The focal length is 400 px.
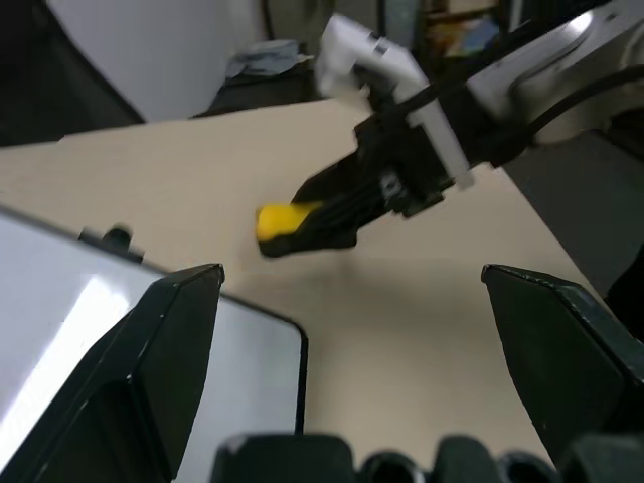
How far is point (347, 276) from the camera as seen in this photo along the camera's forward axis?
11.89 inches

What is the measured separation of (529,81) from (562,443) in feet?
0.583

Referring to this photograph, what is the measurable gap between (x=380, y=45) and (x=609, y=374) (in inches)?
7.67

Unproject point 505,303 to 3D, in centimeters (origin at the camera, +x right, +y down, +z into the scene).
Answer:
(4.4, 1.4, 9.4)

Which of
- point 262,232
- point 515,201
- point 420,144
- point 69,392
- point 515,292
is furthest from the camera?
point 515,201

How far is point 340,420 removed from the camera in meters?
0.221

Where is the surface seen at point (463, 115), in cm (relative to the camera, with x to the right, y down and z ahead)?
(7.2, -6.6, 20.2)

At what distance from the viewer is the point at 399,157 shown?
21.2 cm

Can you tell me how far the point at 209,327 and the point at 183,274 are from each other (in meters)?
0.015

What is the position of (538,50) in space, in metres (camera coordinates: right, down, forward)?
(0.104, -0.093, 0.189)

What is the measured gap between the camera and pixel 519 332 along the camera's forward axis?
87 mm

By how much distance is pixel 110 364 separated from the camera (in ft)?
0.198

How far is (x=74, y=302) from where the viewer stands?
18.5cm

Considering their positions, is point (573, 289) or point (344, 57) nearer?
point (573, 289)

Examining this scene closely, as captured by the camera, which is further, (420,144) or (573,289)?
(420,144)

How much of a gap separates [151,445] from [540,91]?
21.7 cm

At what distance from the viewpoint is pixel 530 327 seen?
3.21 inches

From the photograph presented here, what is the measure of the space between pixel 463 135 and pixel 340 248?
0.344 ft

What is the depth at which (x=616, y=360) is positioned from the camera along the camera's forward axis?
2.38 inches

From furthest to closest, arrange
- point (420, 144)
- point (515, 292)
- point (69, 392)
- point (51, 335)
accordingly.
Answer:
point (420, 144) > point (51, 335) > point (515, 292) > point (69, 392)

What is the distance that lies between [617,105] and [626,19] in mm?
40

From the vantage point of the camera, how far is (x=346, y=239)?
26.0cm

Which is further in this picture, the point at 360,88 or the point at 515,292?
the point at 360,88
